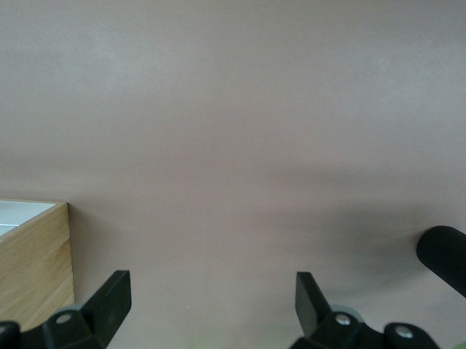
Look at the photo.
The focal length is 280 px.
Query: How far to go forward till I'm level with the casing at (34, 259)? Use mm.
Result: 275 millimetres
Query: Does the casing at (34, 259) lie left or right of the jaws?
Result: left
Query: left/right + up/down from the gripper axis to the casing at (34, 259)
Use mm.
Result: left 307 millimetres, then down 107 millimetres
